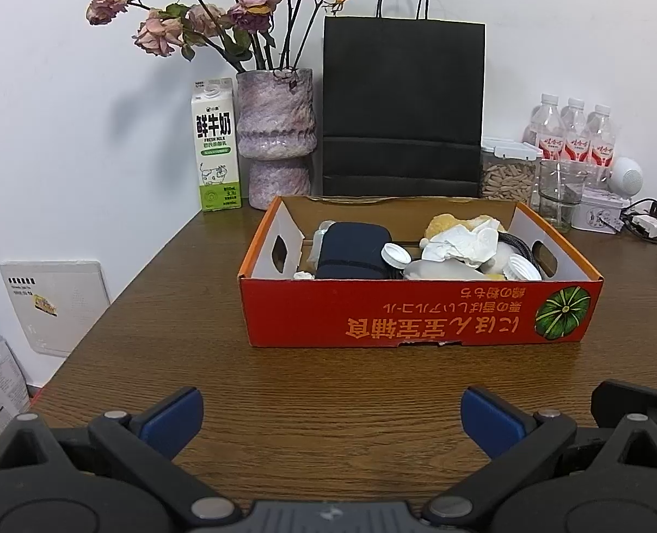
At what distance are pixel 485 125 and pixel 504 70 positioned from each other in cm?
11.7

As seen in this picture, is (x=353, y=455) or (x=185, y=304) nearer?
(x=353, y=455)

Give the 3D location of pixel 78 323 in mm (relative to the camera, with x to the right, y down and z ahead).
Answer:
(-712, 153, 989)

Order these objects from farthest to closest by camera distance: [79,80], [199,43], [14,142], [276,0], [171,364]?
[14,142] > [79,80] > [199,43] > [276,0] > [171,364]

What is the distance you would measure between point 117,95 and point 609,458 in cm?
91.9

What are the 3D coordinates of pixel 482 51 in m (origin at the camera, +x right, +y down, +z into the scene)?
(0.232, -0.332, 0.527)

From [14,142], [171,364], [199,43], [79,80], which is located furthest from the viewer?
[14,142]

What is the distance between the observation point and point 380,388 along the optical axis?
1.009 feet

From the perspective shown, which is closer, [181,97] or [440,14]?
[440,14]

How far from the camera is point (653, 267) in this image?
49.2 cm

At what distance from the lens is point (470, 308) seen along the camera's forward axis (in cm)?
32.6

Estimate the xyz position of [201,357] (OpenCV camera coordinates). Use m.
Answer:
(-0.115, 0.080, 0.347)

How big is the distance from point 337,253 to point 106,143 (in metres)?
0.663

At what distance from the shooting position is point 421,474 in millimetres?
232

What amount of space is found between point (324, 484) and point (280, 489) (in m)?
0.028

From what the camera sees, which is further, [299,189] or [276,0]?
[299,189]

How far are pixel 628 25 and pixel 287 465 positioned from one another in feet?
3.085

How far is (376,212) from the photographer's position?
0.529m

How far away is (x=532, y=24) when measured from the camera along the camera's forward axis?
23.14 inches

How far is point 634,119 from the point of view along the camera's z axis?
0.632 metres

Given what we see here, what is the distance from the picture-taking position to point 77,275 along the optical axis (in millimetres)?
916

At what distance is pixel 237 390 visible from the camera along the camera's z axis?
0.309 meters

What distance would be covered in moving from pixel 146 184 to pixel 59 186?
259 millimetres
